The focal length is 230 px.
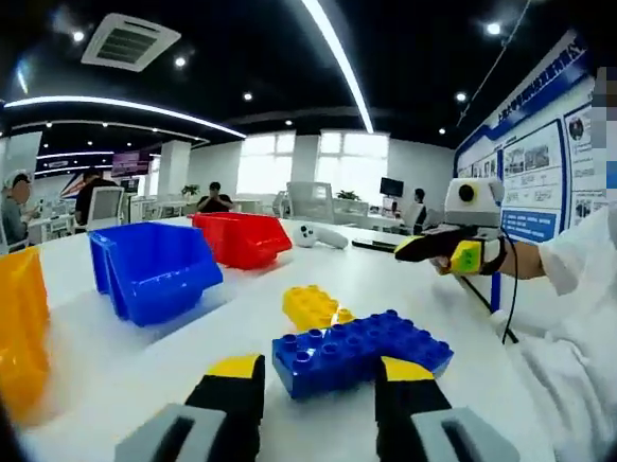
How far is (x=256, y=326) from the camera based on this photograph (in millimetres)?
189

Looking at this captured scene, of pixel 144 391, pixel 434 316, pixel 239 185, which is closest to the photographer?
pixel 144 391

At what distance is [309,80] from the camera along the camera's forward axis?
2897 mm

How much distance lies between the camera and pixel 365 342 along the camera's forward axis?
0.112m

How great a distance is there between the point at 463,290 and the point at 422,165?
458.5 centimetres

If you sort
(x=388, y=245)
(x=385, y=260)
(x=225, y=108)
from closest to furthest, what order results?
1. (x=385, y=260)
2. (x=388, y=245)
3. (x=225, y=108)

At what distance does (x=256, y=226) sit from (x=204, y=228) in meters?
0.104

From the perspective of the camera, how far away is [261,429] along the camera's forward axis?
8.3cm

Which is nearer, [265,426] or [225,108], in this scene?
[265,426]

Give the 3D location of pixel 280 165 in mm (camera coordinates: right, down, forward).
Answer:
(-664, -1559, 5163)

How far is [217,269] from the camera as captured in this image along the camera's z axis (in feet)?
0.731

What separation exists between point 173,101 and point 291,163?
9.891ft

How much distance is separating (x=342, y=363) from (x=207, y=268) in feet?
0.559

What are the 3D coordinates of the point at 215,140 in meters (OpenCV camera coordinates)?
(-2.509, -2.530, 5.404)

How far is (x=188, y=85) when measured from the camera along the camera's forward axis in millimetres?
2631

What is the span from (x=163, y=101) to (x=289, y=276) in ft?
14.446

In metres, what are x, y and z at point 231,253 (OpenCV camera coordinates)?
(-0.120, 0.034, 0.334)

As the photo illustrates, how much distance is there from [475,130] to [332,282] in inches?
150.55

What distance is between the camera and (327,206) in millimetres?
1659

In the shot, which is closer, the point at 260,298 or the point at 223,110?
the point at 260,298

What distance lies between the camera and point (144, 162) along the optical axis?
2.370 m

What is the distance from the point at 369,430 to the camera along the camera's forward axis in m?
0.084

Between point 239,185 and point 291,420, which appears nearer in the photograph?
point 291,420
